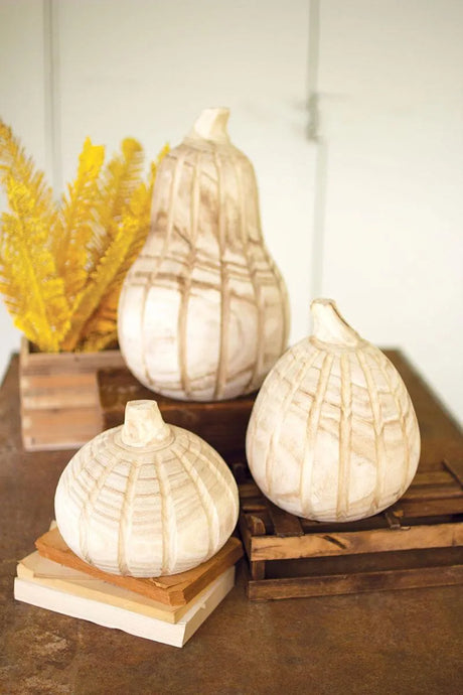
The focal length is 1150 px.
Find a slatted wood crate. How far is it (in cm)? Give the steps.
Pixel: (60, 397)
Opposite edges: (41, 449), (78, 353)
Size in the image = √((78 - 41)² + (449 - 353)²) = 103 px
Real size ≈ 12.5 cm
Depth = focal length × real size / size in the image = 1150 × 12.5 / 103 = 139.6 cm
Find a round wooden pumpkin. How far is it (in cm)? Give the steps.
Pixel: (333, 426)
Opposite edges: (331, 301), (335, 521)
Size in the image = √((335 - 331)² + (521 - 301)²) = 220 px
Real size ≈ 20.9 cm
Depth = focal length × real size / size in the image = 1150 × 20.9 / 220 = 109.2 cm
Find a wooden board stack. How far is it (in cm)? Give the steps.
Pixel: (125, 594)
Opposite edges: (16, 580), (221, 598)
Size in the image = √((221 - 16)² + (598 - 580)²) = 206 px
Real size ≈ 19.5 cm
Depth = focal length × real size / size in the image = 1150 × 19.5 / 206 = 108.9 cm
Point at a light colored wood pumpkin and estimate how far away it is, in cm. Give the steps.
Pixel: (204, 276)
Opposite edges: (200, 399), (210, 109)
Size in the image = √((210 - 200)² + (399 - 109)²) = 290 px
Real size ≈ 30.7 cm
Depth = focal length × real size / size in the image = 1150 × 30.7 / 290 = 121.7 cm
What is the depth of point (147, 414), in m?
1.061
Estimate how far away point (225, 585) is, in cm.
113.0
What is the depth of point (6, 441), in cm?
143.0
